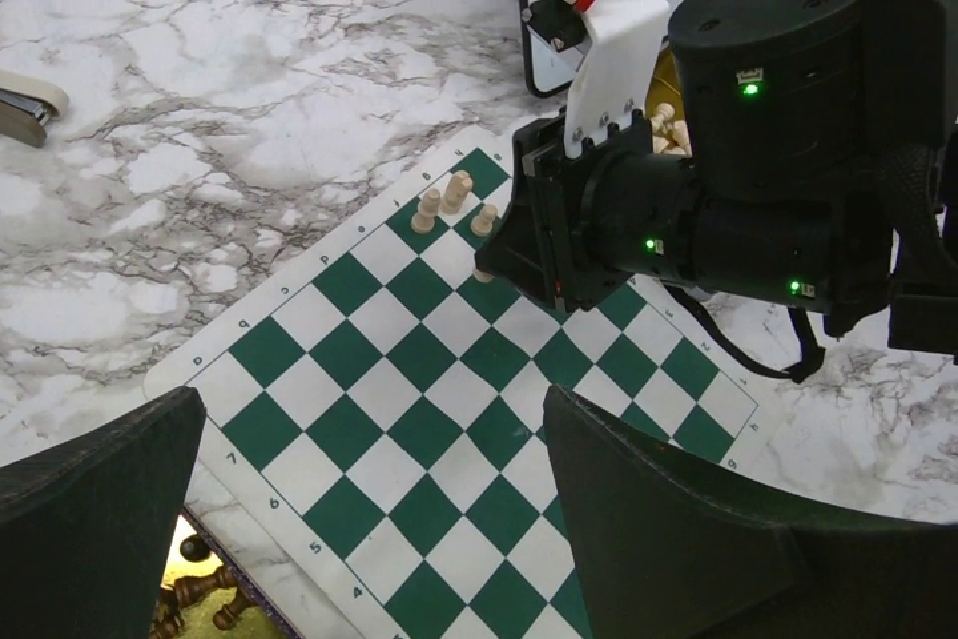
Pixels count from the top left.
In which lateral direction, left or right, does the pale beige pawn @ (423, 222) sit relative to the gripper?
right
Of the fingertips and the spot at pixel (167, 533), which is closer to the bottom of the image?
the spot at pixel (167, 533)
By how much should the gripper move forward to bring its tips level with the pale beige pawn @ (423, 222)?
25.4cm
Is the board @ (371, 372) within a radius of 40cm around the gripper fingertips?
yes
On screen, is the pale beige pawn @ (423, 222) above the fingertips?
yes
